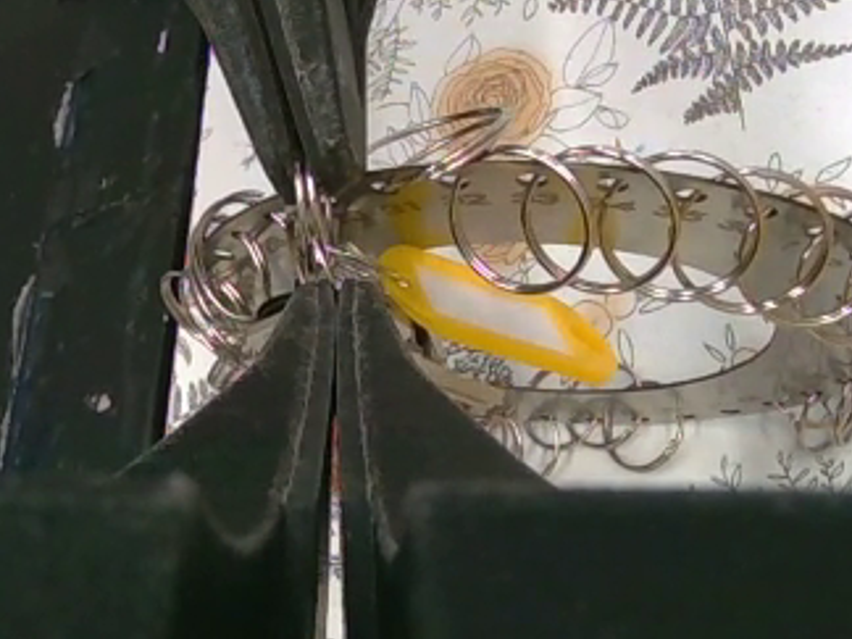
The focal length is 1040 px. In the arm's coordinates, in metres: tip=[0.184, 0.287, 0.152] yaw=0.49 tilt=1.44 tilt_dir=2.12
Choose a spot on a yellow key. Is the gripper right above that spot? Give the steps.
Yellow key: pixel (437, 293)
Going straight down, the gripper lands at: (604, 512)
Gap right in the image ≈ 0.007 m (measured in the arm's xy plane; from this camera angle, the point appears left of the landing spot)
Gap up in the image ≈ 0.007 m
Image right, in the arm's axes = (cos(yaw), sin(yaw)) = (cos(0.49), sin(0.49)) = (0.882, 0.471)
Image up, in the arm's axes = (-sin(yaw), cos(yaw)) = (-0.471, 0.882)
Move = gap right × image right + gap up × image up = 0.007 × (0.882, 0.471) + 0.007 × (-0.471, 0.882) = (0.003, 0.009) m
Goal = tip + move = (0.184, 0.287) + (0.003, 0.009) = (0.187, 0.296) m
Distance to move = √(0.003² + 0.009²) = 0.009 m
Lined up (within 0.02 m)? 0.009 < 0.02, so yes
